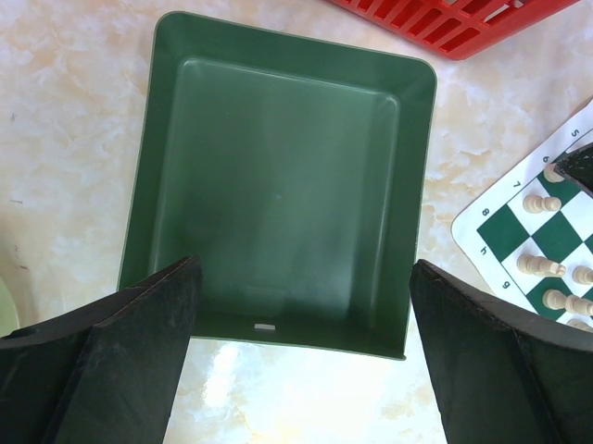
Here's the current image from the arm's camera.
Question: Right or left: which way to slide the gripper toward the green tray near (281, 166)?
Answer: Left.

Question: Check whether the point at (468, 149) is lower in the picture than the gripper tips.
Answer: No.

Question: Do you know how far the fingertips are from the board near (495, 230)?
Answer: I'd put it at 22.9 centimetres.

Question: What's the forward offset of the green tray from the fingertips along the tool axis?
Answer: Something like 13.6 centimetres.

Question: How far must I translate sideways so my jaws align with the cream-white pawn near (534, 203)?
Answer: For the cream-white pawn near (534, 203): 19.5 centimetres right.

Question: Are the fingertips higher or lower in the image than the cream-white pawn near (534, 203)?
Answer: In the image, the fingertips appear lower than the cream-white pawn near (534, 203).

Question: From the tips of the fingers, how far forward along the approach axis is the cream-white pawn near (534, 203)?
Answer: That'd be 12.8 centimetres.

